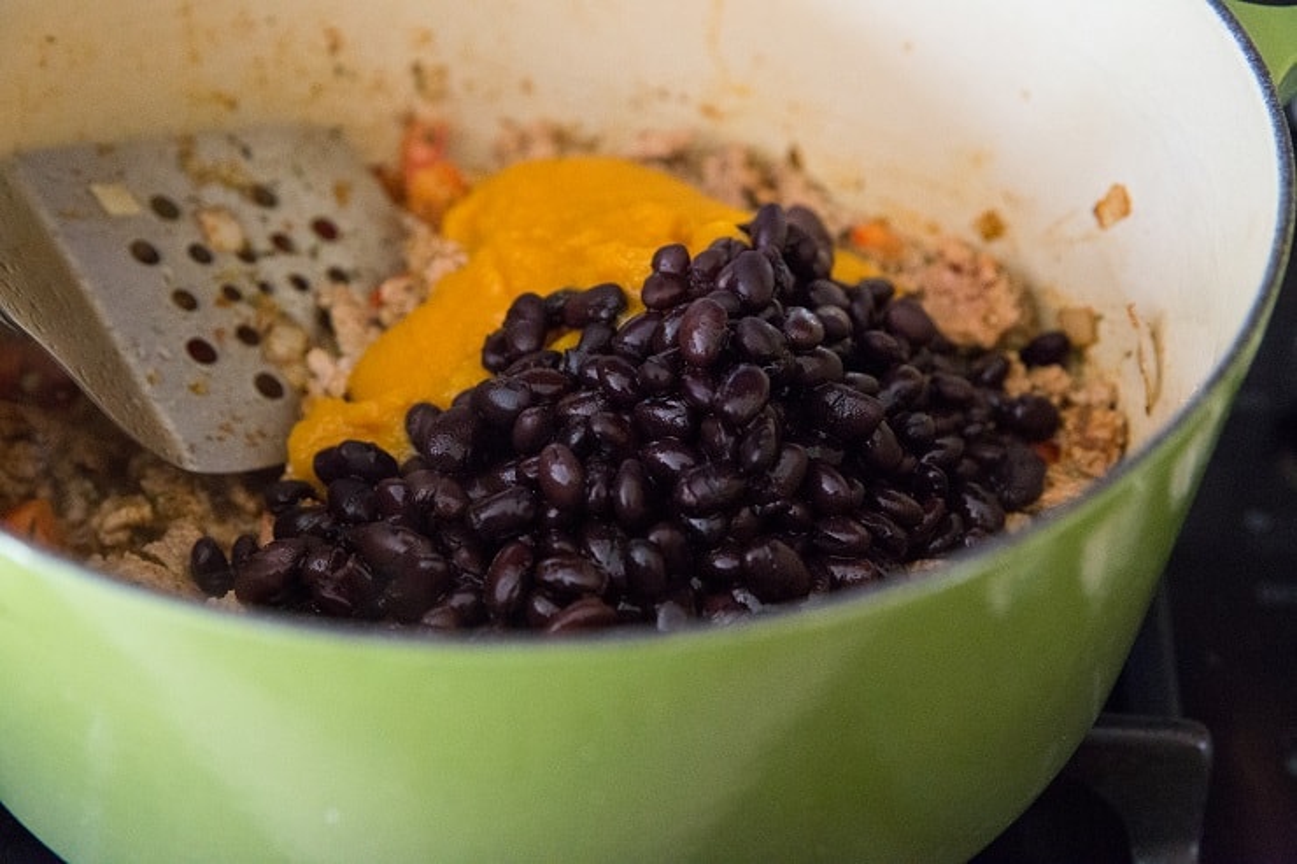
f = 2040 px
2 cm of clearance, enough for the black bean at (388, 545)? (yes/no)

Yes.

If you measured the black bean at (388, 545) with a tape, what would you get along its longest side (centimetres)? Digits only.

1.4

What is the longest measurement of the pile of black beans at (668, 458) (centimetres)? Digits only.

15.2

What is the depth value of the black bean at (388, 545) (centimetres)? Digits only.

33.1

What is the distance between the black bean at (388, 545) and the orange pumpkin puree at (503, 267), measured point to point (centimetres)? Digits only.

9.1

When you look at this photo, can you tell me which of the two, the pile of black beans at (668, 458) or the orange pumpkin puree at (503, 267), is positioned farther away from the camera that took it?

orange pumpkin puree

